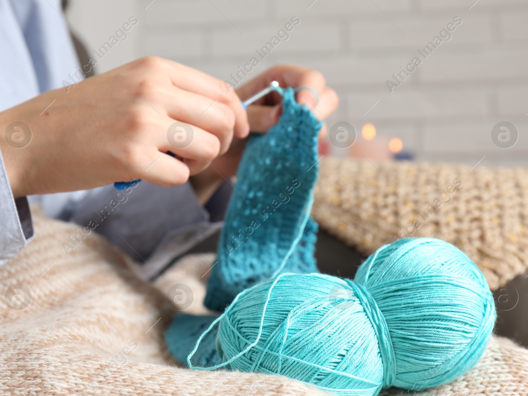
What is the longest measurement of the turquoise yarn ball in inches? Maybe 4.8 inches.
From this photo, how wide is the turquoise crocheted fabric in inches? The turquoise crocheted fabric: about 2.3 inches.
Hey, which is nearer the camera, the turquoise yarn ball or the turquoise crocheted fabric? Looks like the turquoise yarn ball.
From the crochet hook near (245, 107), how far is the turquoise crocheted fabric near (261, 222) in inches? Approximately 2.8 inches.
